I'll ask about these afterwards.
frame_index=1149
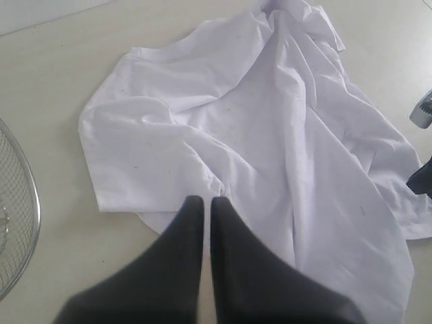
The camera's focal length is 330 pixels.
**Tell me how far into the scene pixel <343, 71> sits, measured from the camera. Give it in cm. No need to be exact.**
Approximately 59 centimetres.

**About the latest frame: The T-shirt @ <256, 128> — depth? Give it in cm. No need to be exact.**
Approximately 52 centimetres.

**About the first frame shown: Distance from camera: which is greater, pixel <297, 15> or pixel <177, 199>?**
Pixel <297, 15>.

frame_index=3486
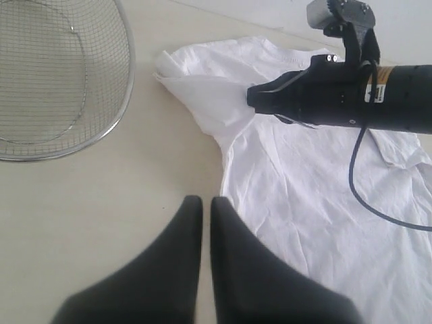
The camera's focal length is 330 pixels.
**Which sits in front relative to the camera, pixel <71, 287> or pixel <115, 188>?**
Pixel <71, 287>.

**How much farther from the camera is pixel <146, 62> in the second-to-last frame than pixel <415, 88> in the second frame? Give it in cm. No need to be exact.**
29 centimetres.

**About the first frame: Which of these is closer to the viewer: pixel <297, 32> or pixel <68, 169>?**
Pixel <68, 169>.

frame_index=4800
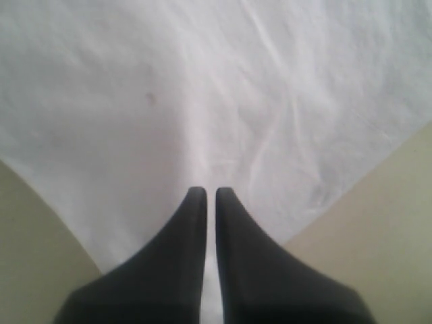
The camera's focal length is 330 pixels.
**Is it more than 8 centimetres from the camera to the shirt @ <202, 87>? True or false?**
True.

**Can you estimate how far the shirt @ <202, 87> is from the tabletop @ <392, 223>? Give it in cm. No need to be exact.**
Approximately 17 centimetres.

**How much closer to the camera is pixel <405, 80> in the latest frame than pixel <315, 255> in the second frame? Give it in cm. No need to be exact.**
22 centimetres.

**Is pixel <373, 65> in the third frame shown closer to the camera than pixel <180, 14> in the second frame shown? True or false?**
True.

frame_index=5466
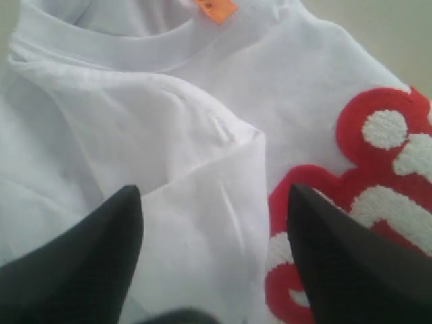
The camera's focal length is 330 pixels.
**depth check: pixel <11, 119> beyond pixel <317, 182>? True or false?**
True.

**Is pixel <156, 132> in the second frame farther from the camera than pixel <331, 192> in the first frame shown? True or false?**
False.

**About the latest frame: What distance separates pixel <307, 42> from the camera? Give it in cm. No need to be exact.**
Approximately 17 centimetres.

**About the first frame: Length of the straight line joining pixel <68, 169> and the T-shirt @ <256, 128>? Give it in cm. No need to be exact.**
Approximately 27 centimetres.

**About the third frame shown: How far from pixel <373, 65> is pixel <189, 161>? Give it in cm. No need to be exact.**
Approximately 12 centimetres.

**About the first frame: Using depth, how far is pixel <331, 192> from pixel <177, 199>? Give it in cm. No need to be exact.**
Approximately 23 centimetres.

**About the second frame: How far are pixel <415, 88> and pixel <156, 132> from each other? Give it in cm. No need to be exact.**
Approximately 29 centimetres.

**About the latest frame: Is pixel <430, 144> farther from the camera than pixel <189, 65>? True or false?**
False.

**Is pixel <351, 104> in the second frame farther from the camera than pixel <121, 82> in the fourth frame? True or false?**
True.

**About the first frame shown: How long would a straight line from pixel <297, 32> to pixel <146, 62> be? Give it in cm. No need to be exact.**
Approximately 28 centimetres.

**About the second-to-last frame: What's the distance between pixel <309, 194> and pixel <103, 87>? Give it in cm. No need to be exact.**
Approximately 13 centimetres.

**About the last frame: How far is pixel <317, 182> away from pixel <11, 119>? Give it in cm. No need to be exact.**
Approximately 17 centimetres.

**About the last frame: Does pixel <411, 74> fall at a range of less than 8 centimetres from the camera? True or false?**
False.

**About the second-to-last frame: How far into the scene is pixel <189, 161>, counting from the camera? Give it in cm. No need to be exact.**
Approximately 17 centimetres.

